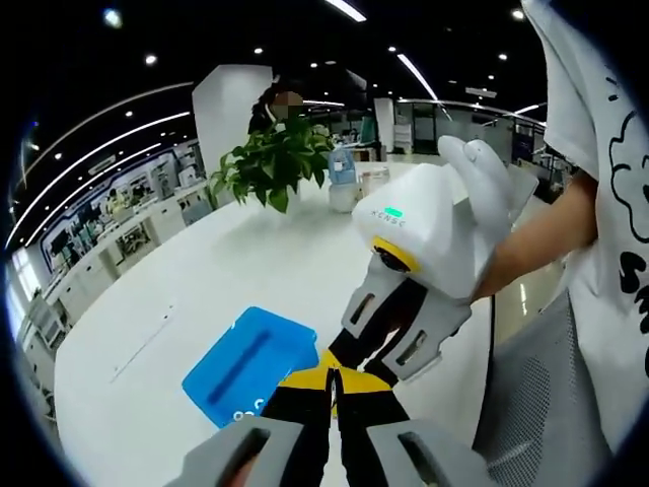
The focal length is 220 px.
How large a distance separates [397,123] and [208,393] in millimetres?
6089

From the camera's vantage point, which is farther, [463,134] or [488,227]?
[463,134]

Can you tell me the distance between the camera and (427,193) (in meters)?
0.085

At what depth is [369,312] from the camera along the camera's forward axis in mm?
152

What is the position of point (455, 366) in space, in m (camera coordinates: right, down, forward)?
(0.165, 0.144, 0.233)

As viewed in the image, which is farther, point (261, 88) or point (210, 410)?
point (261, 88)

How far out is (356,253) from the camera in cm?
48.8

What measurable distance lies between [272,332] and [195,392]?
0.518ft

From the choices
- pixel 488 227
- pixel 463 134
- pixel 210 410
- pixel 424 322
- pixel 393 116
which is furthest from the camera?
pixel 393 116

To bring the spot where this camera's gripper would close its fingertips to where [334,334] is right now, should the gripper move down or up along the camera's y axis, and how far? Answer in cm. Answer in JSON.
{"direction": "down", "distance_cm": 5.4}

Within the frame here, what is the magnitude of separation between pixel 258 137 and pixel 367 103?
1681 millimetres

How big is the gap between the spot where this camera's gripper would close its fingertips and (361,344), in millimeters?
39

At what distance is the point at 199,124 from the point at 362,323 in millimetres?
3535

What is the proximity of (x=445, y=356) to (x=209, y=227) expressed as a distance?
2.948ft

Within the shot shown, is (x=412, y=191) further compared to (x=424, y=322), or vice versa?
(x=424, y=322)

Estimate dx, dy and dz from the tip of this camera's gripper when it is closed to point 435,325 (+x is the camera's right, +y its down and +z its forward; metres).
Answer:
(0.060, -0.018, 0.005)

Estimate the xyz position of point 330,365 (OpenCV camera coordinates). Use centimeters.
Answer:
(-0.4, 8.2, 15.4)

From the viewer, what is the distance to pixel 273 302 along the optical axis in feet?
1.270

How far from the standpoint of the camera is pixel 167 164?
10.366ft

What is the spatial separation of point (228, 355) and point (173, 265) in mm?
504

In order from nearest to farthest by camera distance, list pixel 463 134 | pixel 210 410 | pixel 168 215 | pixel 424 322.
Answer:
pixel 424 322
pixel 210 410
pixel 168 215
pixel 463 134

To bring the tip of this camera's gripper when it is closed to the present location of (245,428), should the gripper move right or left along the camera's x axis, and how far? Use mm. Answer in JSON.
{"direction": "left", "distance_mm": 30}

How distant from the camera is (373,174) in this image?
579 mm

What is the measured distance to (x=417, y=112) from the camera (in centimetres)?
422.2

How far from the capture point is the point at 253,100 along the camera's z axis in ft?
7.171

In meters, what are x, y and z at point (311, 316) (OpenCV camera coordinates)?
(-0.039, 0.093, 0.352)

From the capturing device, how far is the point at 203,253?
0.596 m
